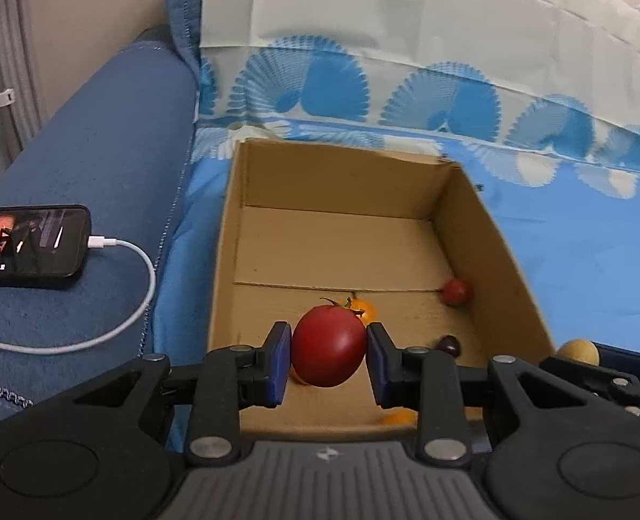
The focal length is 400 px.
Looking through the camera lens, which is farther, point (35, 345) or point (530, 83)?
point (530, 83)

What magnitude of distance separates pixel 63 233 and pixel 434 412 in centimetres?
29.7

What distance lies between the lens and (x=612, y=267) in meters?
0.579

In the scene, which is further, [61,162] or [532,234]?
[532,234]

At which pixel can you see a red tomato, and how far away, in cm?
[329,348], 14.2 cm

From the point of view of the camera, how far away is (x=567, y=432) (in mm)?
59

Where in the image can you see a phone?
(4, 246)

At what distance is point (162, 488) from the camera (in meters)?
0.050

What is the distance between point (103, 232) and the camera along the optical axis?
0.311 m

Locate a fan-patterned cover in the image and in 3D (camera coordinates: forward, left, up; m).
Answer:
(395, 54), at (0.668, -0.141, 0.384)

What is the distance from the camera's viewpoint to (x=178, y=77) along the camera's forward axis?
576 millimetres

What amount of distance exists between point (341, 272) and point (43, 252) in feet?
1.065

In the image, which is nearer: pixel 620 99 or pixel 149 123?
pixel 149 123

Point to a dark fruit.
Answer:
[450,345]

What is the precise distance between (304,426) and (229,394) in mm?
279

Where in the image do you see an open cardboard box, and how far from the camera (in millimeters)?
(256, 193), 511 millimeters

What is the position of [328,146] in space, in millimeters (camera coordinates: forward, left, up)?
(472, -10, 137)

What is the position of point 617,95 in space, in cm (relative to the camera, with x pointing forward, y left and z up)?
(74.0, -76.0, 40.7)

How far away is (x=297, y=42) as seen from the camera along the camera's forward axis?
2.072 ft

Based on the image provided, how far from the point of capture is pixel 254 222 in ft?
1.657

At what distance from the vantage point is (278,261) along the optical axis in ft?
1.536

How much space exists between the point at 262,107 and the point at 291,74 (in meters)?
0.083
